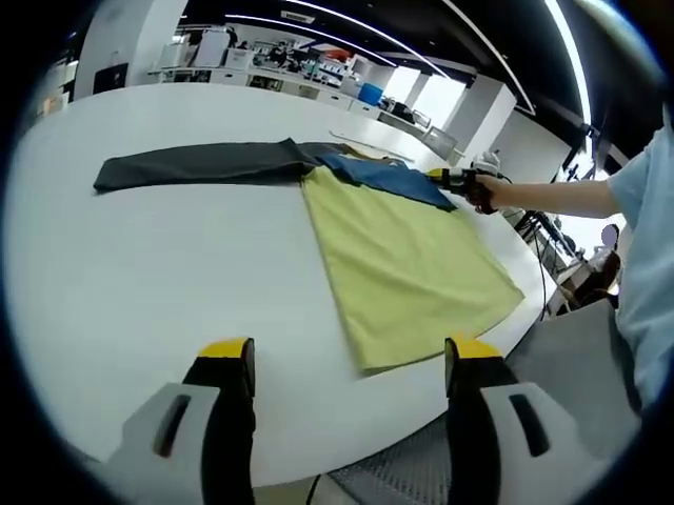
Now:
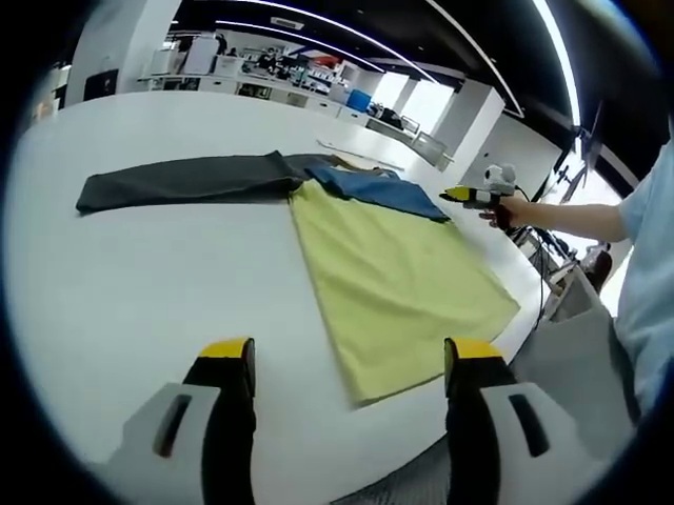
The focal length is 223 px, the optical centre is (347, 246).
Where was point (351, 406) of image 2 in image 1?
[358, 374]
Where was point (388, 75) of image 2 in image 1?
[399, 69]
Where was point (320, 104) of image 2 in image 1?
[332, 97]
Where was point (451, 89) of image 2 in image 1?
[462, 85]
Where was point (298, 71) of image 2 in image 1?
[309, 64]
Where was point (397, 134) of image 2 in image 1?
[408, 127]
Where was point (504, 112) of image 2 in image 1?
[516, 108]
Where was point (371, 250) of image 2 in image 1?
[380, 232]
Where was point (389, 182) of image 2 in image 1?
[397, 171]
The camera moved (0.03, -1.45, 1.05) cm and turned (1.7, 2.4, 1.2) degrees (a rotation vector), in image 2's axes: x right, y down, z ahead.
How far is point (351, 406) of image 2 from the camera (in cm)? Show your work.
Same point in image 1: (358, 374)
Lens distortion: too large to triangulate
Depth ≈ 12.1 cm
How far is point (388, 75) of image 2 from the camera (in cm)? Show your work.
Same point in image 1: (399, 69)
Lens distortion: too large to triangulate
Depth ≈ 556.0 cm
